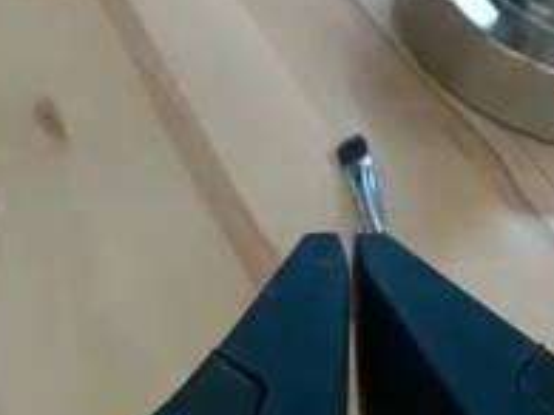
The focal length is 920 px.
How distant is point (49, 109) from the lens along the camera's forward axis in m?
0.304

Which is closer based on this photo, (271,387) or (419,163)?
(271,387)

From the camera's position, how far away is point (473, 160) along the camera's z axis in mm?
335

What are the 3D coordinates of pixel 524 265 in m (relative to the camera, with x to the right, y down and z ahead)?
(0.081, 0.018, 0.307)

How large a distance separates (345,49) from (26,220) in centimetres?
14.7

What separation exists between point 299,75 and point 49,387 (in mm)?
155

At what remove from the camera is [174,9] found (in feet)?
1.156

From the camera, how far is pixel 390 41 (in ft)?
1.215

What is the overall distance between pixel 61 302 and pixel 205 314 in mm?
40

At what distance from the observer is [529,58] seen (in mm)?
333

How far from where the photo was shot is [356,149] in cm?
31.5

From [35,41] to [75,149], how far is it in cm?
5.4

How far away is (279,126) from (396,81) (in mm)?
58

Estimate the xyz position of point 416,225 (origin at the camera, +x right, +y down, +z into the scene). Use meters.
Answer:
(0.046, 0.005, 0.308)

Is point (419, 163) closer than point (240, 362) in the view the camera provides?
No

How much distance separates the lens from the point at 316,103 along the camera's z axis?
0.336 metres

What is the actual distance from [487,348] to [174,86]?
259 mm

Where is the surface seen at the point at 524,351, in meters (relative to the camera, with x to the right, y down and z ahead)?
(0.020, 0.012, 0.077)

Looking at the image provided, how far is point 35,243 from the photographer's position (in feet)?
0.886

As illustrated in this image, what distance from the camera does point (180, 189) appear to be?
295 millimetres
